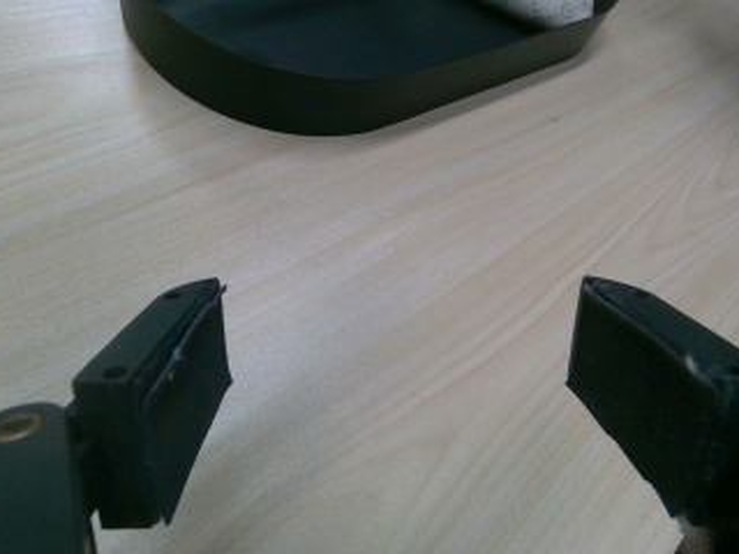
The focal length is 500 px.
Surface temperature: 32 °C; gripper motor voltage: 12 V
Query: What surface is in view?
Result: A light wood-grain surface
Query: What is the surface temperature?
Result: The surface temperature is 32 °C.
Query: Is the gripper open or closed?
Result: The gripper is open.
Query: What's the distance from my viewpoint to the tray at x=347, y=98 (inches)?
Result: 7.6 inches
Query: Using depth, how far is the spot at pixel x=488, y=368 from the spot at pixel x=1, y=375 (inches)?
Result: 5.7 inches
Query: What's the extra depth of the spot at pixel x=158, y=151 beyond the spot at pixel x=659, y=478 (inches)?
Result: 4.0 inches
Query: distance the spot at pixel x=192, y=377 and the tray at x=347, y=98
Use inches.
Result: 5.5 inches
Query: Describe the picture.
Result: Two dark gripper fingers are spread apart above a pale wood-grain surface, with part of a rounded black tray holding a whitish, speckled item at the top.
